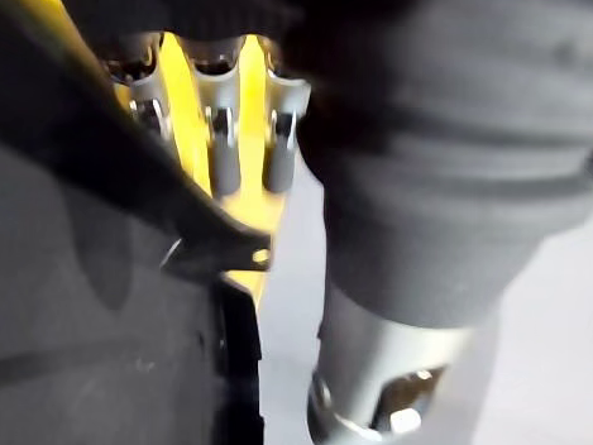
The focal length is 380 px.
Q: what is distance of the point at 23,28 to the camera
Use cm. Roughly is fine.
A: Approximately 8 cm.
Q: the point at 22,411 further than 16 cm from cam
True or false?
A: false
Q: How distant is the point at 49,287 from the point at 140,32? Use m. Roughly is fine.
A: approx 0.07 m
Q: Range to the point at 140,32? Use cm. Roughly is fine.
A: Estimated at 7 cm.
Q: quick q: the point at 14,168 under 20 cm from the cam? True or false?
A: true
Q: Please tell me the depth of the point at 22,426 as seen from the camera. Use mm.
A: Approximately 77 mm.
